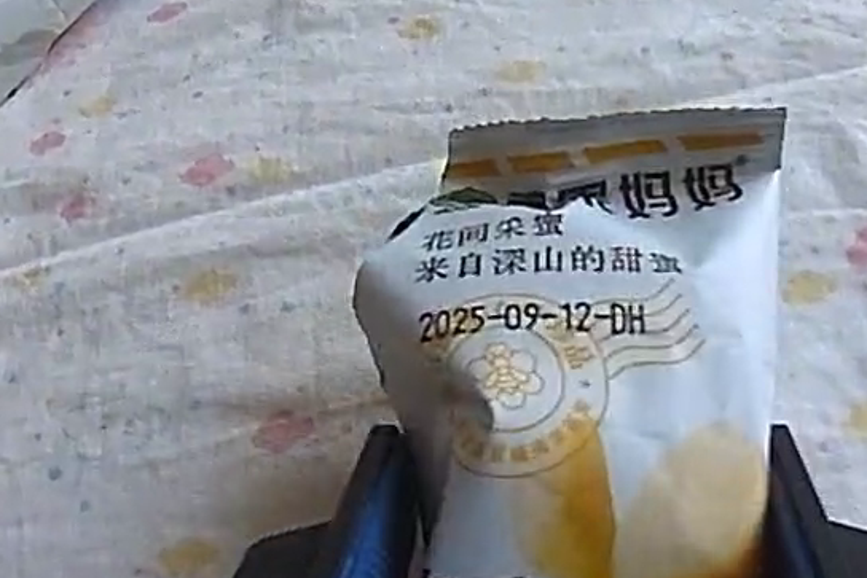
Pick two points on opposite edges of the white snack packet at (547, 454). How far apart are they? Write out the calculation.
Real size ≈ 4.0 cm
Edge pixels: (418, 457), (766, 449)
Apparent size = √((766 − 418)² + (457 − 449)²) = 348 px
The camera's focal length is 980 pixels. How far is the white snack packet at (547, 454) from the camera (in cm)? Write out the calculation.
Depth = focal length × real size ÷ apparent size = 980 × 4.0 ÷ 348 = 11.3 cm
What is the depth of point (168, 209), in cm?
17.5
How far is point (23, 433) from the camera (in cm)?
14.9
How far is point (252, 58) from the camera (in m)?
0.199
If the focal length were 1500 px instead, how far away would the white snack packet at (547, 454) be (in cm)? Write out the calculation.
Depth = focal length × real size ÷ apparent size = 1500 × 4.0 ÷ 348 = 17.2 cm
